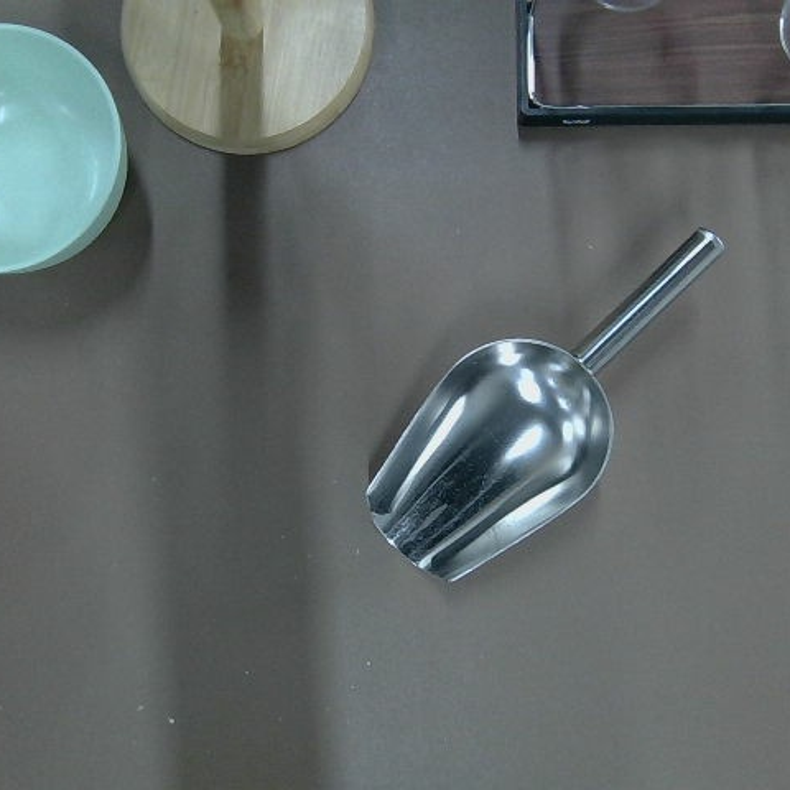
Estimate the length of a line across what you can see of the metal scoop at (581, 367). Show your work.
Real size ≈ 23.8 cm
Edge pixels: (400, 549), (714, 235)
Size in pixels = √((714 − 400)² + (549 − 235)²) = 444 px
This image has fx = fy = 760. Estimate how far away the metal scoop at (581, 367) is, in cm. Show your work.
Distance = focal length × real size ÷ size in pixels = 760 × 23.8 ÷ 444 = 40.7 cm
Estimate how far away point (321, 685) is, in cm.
43.7
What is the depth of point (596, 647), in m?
0.437
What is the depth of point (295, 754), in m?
0.436
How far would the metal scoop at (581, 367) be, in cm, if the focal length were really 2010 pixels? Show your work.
Distance = focal length × real size ÷ size in pixels = 2010 × 23.8 ÷ 444 = 107.7 cm
